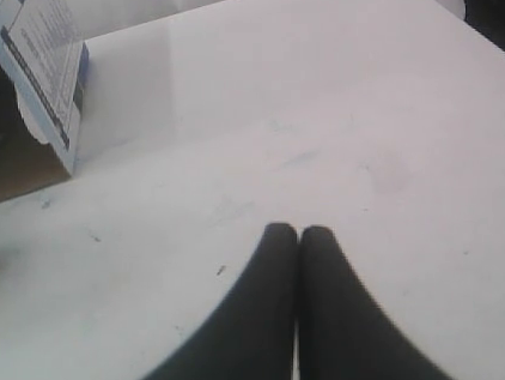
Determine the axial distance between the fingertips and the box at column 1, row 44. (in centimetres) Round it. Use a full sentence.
Along the tool axis, the box at column 1, row 44 sits beyond the tool tip by 31 centimetres.
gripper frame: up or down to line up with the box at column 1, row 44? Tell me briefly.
Go down.
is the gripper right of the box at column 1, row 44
Yes.
